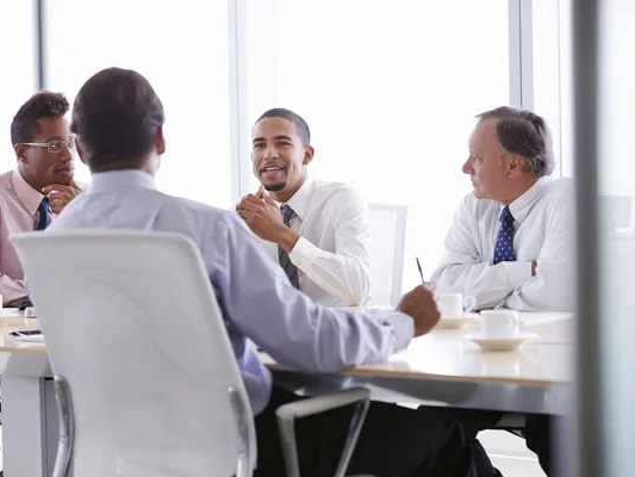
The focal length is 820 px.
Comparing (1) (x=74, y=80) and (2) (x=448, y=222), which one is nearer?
(2) (x=448, y=222)

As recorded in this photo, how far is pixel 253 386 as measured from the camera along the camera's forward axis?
1.53 meters

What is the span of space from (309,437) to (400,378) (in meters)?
0.30

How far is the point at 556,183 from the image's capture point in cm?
307

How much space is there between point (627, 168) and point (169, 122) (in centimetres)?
506

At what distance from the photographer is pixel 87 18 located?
5862 millimetres

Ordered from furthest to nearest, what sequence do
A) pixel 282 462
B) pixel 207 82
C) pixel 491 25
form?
pixel 207 82 → pixel 491 25 → pixel 282 462

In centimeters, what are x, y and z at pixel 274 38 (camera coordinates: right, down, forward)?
(-27, -128, 527)

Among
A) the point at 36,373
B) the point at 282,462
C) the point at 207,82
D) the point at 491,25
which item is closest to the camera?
the point at 282,462

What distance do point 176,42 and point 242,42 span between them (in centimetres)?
52

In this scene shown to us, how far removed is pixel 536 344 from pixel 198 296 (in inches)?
31.4

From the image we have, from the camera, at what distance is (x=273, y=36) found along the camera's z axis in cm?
527

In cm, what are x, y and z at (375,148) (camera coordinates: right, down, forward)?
(35, -55, 500)

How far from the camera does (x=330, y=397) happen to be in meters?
1.43

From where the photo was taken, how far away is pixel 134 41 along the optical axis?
18.6ft

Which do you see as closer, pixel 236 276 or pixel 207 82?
pixel 236 276

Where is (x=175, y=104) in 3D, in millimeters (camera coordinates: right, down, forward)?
(-955, -903, 5550)

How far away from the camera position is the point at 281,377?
63.6 inches

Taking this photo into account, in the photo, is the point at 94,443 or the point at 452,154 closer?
the point at 94,443

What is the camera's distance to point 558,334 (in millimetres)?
1865

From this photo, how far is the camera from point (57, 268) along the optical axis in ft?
4.50

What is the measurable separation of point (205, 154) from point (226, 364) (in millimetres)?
4261

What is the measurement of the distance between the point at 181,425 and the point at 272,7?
426 centimetres
